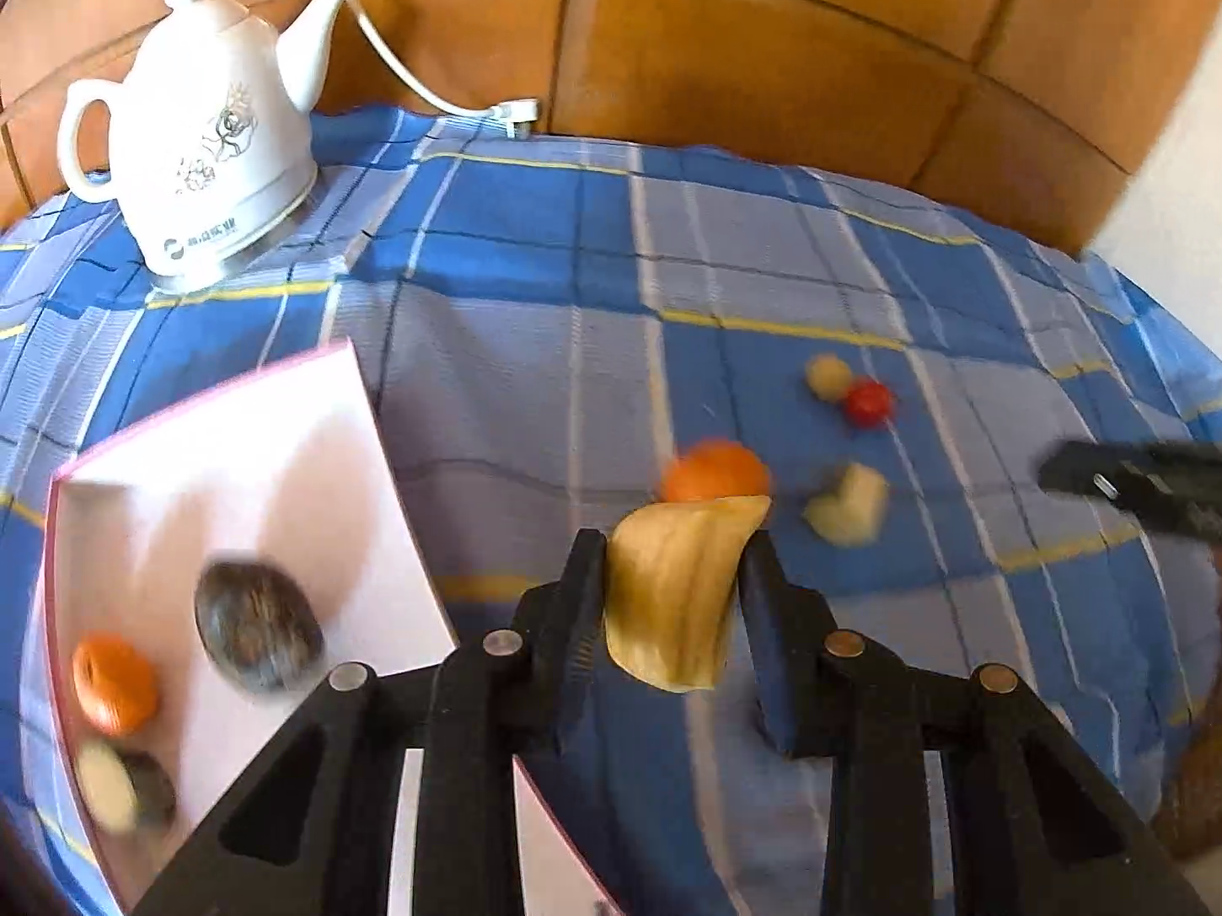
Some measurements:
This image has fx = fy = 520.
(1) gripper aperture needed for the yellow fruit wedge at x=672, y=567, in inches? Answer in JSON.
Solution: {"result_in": 1.1}
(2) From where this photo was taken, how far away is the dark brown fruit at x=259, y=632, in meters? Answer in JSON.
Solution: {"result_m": 0.113}
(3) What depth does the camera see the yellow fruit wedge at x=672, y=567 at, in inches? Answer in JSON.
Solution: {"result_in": 4.1}
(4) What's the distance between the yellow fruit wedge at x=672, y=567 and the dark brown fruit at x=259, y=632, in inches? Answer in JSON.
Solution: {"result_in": 5.3}
